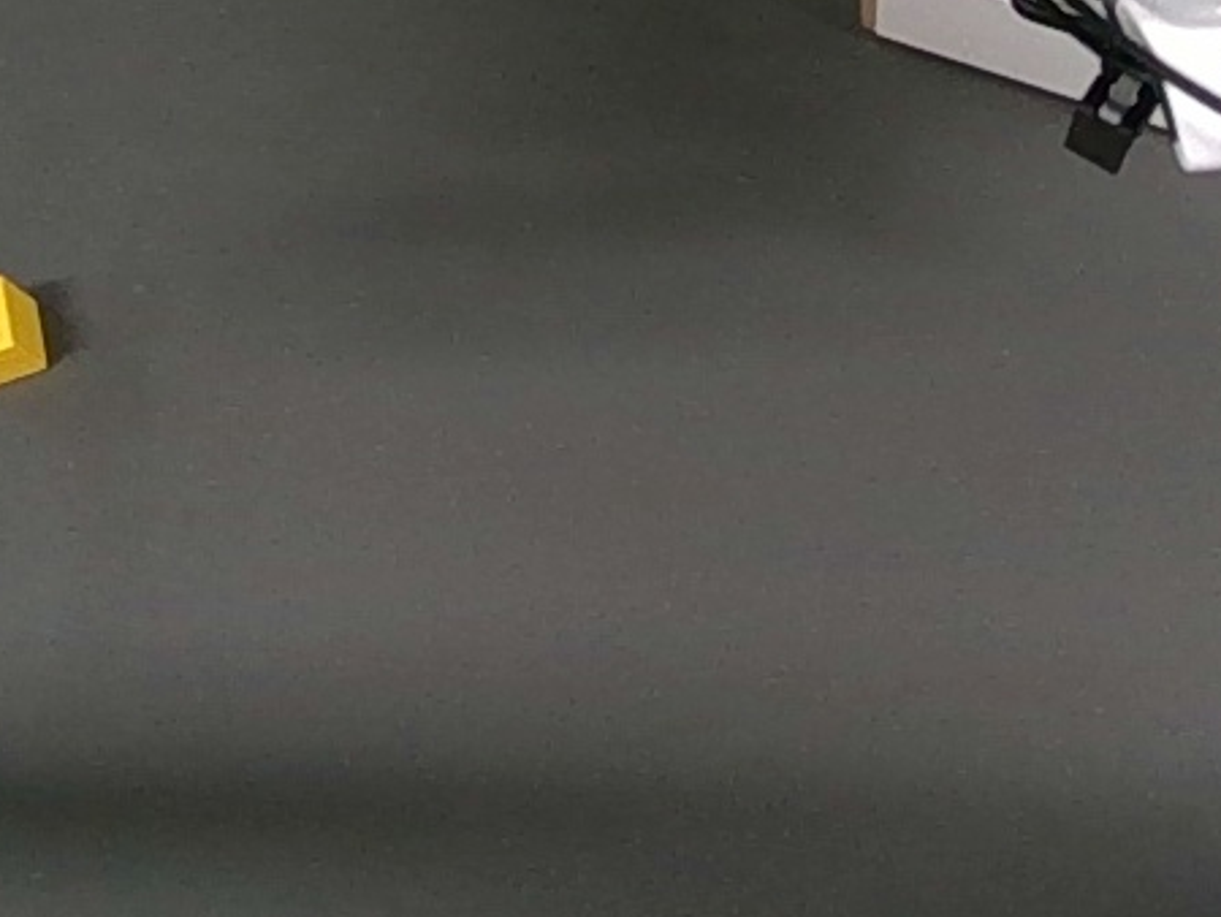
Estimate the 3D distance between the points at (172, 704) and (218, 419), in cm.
16.9
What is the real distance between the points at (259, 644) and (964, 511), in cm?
42.0
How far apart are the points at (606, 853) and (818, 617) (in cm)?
17.6
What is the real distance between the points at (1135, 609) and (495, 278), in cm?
43.4
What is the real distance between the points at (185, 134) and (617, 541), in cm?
39.2
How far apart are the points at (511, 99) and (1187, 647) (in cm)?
53.7
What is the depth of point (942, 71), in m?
1.134
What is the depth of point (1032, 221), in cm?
110.5
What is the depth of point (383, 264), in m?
1.113
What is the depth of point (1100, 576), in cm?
102.9
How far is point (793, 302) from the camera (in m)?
1.095
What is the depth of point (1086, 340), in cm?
107.5
